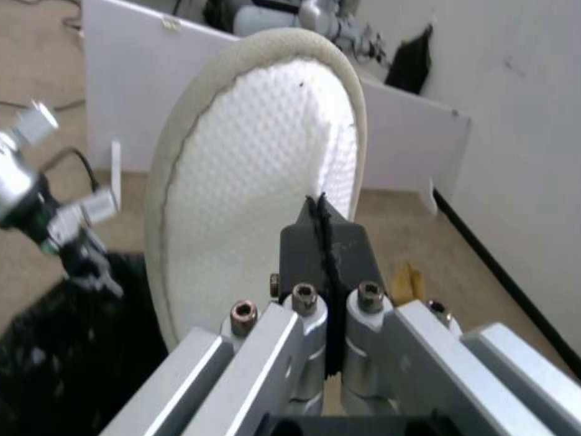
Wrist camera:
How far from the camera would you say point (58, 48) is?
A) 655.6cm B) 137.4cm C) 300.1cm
B
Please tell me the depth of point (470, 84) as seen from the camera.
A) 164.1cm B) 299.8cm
A
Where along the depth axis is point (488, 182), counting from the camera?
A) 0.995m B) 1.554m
B
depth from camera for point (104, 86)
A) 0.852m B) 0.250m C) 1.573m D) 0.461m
A
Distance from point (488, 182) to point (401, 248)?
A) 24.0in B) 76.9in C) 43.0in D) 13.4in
A
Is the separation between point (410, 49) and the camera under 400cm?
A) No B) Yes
B
